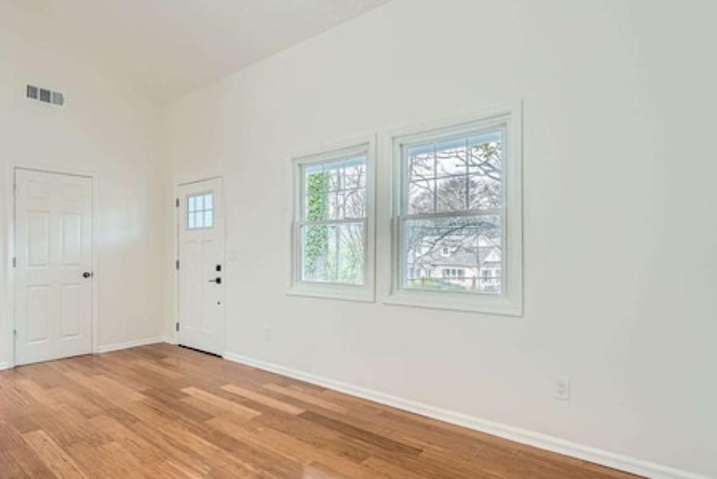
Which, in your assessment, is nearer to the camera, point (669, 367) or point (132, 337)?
point (669, 367)

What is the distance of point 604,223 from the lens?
2660 millimetres

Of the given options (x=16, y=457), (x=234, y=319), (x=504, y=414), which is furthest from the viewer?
(x=234, y=319)

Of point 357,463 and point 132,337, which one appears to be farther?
point 132,337

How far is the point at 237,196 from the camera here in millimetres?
4521

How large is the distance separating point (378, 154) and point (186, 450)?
2503 mm

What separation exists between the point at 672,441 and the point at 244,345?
345cm

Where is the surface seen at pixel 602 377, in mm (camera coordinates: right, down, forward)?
(1360, 786, 2642)

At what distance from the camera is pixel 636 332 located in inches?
101

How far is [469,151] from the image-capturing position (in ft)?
10.5

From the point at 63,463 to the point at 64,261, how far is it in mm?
2980

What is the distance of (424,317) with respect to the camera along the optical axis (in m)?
3.25

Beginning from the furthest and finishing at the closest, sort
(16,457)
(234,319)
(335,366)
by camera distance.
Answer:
1. (234,319)
2. (335,366)
3. (16,457)

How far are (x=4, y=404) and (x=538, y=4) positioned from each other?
15.5 feet

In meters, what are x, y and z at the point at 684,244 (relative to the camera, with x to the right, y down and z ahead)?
(1.65, 0.03, 2.46)

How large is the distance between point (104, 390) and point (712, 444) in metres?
4.07

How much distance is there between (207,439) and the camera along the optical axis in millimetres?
2616

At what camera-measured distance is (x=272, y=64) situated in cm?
425

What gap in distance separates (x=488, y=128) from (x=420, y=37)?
887 millimetres

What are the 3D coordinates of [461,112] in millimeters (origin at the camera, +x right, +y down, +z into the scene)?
(685, -866, 3130)

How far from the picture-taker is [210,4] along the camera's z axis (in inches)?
150

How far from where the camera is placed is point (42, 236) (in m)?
4.31

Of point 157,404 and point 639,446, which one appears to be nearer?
point 639,446
